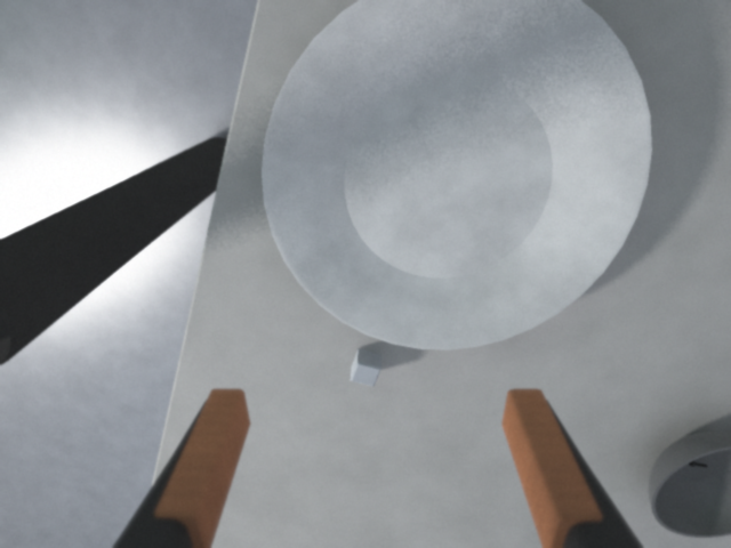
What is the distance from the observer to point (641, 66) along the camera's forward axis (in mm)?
273

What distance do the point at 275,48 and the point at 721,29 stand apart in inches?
10.61

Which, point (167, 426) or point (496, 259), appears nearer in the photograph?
point (496, 259)

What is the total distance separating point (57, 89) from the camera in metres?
0.880

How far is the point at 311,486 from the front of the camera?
454 millimetres

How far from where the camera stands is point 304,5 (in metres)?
0.264

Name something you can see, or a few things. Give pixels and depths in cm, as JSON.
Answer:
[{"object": "bowl", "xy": [693, 488], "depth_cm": 42.6}, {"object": "plate", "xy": [456, 166], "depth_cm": 29.9}]

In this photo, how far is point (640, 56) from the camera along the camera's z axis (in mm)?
270

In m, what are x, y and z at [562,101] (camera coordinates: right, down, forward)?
(0.123, -0.108, 0.274)

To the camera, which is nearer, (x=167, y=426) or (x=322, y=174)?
(x=322, y=174)

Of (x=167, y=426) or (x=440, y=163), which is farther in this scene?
(x=167, y=426)

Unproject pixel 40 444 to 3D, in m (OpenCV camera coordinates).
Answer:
(-0.989, 0.520, 1.334)

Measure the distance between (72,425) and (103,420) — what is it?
10.0cm

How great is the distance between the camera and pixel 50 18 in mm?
824

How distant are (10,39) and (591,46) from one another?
105.3 cm

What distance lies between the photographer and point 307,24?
26.8 cm

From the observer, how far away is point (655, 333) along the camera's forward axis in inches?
14.12

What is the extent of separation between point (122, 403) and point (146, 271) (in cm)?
45.3
